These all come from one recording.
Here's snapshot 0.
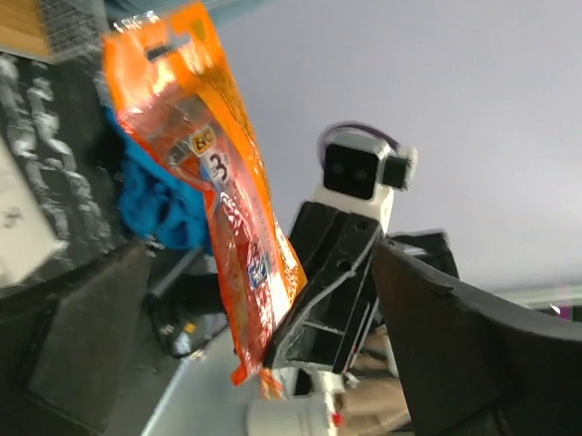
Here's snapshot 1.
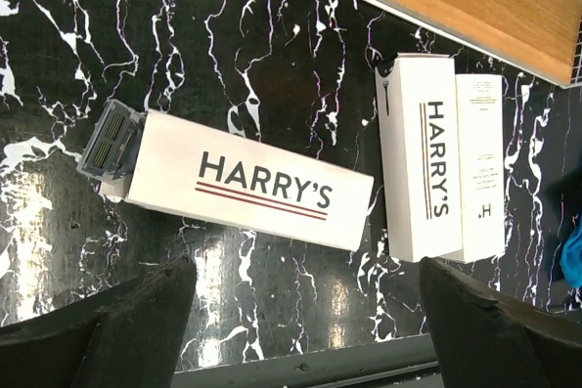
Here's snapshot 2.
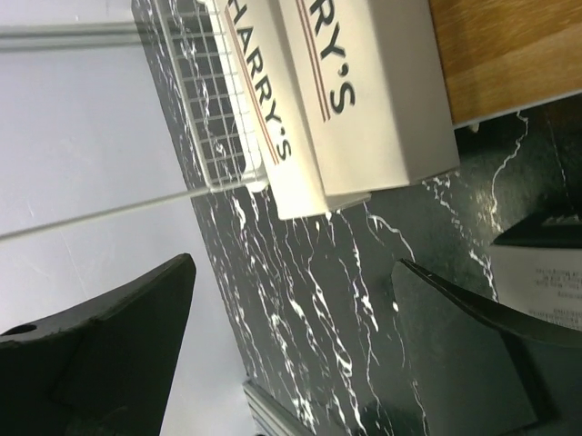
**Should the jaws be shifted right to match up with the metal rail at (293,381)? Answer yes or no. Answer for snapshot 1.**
no

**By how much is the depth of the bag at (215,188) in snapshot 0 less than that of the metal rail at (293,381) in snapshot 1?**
6.9 in

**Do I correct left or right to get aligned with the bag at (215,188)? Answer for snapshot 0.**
left

